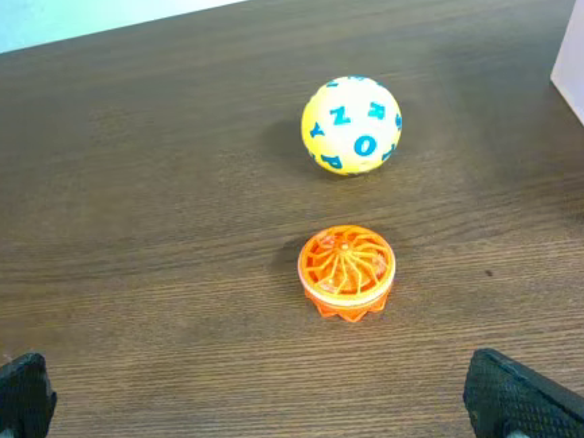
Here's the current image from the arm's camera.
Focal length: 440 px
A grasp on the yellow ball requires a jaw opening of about 6.2 centimetres.
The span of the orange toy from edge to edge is 5.0 centimetres.
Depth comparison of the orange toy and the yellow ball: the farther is the yellow ball.
